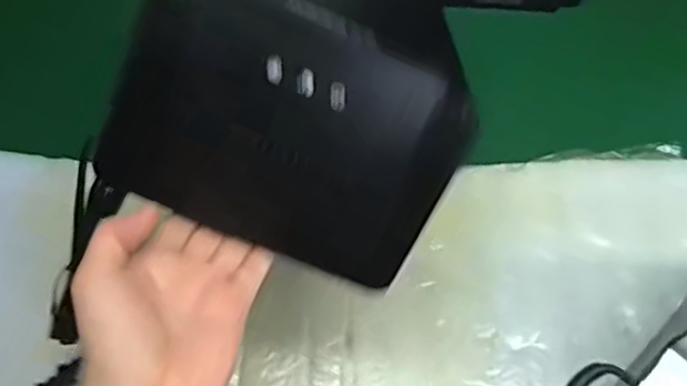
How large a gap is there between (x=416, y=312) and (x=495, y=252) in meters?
0.09

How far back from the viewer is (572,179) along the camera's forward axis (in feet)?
2.16

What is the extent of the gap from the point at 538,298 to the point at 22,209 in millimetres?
481

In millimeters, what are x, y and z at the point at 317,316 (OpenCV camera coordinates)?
(-24, 106, 593)

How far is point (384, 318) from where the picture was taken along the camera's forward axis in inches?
23.61

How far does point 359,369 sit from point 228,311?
225 millimetres

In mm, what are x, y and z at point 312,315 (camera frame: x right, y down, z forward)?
(-29, 105, 593)

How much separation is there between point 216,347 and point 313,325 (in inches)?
9.26

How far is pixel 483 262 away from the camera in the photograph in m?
0.62

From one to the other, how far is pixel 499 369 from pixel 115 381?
0.35m

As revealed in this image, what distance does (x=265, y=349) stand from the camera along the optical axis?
0.58 meters

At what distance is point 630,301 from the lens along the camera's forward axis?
1.976ft

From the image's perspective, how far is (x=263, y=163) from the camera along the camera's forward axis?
470 millimetres

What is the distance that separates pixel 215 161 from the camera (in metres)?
0.46

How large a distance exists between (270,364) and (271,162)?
19.3 centimetres

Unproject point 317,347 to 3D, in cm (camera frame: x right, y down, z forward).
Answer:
(-2.3, 13.0, 58.3)

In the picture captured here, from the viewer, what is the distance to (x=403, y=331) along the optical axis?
595 mm

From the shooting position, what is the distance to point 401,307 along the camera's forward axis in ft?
1.98
